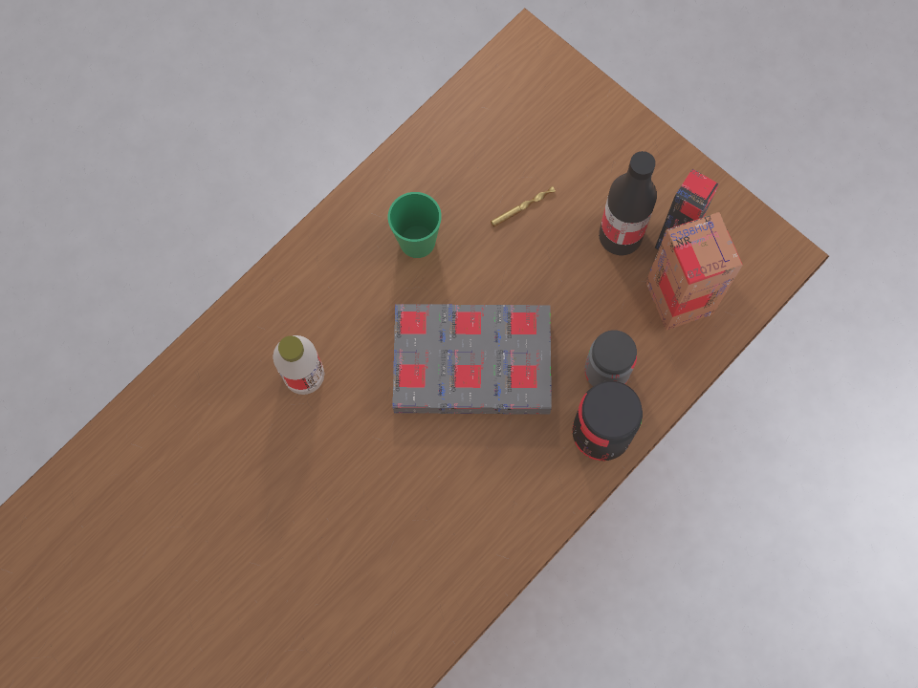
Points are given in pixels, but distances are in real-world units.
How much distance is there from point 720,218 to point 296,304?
1.868 ft

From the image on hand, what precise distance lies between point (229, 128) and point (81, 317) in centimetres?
46.5

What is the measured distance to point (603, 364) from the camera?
154.0 centimetres

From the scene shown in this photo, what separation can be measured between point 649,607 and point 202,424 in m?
0.925

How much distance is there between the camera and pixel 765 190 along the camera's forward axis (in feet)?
7.799

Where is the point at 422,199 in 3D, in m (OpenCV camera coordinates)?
(-0.048, -0.190, 1.625)

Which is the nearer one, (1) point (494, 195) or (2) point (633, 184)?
(2) point (633, 184)

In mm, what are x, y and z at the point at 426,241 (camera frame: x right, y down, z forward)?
(-43, -133, 1608)

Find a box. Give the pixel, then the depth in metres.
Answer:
(689, 202), 1.511 metres

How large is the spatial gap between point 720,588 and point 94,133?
146.5cm

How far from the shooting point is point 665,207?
5.581 ft

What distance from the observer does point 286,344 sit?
1.519 metres

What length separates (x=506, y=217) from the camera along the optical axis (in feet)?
5.545

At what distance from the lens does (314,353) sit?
155.1 cm

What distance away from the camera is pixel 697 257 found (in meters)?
1.477

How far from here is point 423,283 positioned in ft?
5.491

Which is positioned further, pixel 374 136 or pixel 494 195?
pixel 374 136

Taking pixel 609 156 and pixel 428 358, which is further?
pixel 609 156
